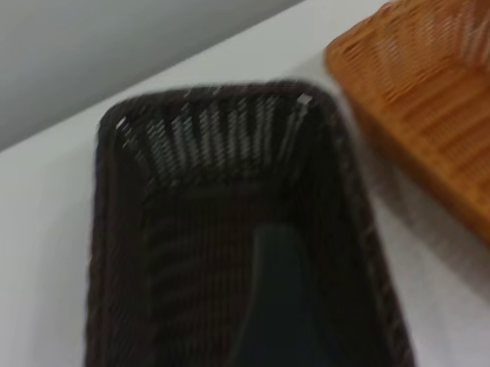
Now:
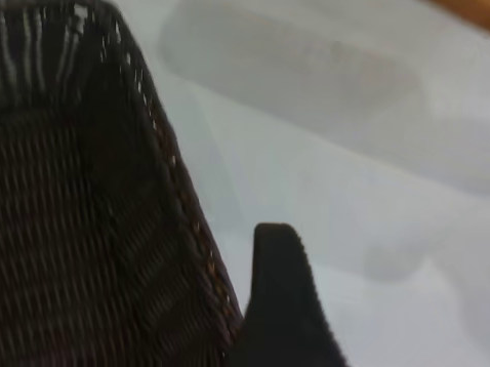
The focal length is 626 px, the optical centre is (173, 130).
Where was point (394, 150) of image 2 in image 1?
out of view
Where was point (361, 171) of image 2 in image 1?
out of view
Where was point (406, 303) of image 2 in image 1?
out of view
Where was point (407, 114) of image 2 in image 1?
out of view
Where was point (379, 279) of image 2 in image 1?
out of view
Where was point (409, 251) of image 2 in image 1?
out of view
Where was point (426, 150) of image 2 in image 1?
out of view
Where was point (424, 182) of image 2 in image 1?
out of view
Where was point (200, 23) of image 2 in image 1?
hidden
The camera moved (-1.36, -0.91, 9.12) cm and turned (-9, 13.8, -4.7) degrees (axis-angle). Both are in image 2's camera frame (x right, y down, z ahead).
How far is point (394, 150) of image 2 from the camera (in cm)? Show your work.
Same point in image 1: out of view, so can't triangulate
Estimated depth ≈ 50.4 cm
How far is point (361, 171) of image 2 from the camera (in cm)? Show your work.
Same point in image 1: out of view, so can't triangulate
Estimated depth ≈ 49.0 cm
